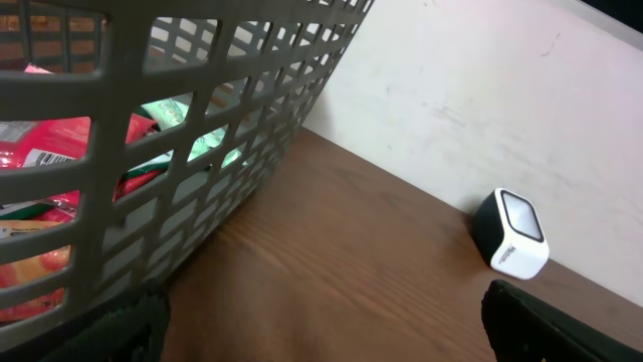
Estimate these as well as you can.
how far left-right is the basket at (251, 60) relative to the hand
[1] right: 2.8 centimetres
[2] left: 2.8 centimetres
2
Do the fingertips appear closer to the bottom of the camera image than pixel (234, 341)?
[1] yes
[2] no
2
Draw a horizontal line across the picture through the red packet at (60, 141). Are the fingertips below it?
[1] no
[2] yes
2
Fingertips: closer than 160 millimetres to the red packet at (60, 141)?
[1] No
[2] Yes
1
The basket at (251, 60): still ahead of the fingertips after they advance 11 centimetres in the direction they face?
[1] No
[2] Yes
1
